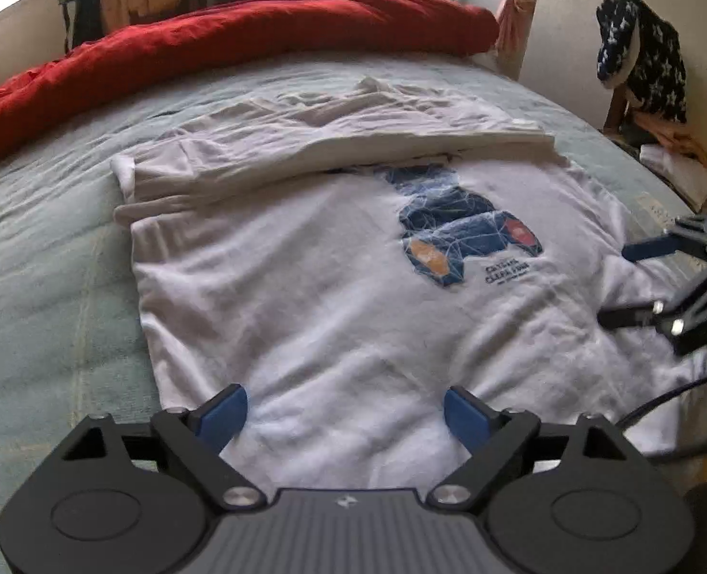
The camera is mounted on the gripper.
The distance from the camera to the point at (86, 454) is 6.5 centimetres.
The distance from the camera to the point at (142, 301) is 16.6 centimetres.
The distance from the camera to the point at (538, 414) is 14.0 centimetres.
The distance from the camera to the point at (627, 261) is 22.9 centimetres.
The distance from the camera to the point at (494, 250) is 20.8 centimetres.
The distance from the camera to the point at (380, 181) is 24.6 centimetres.
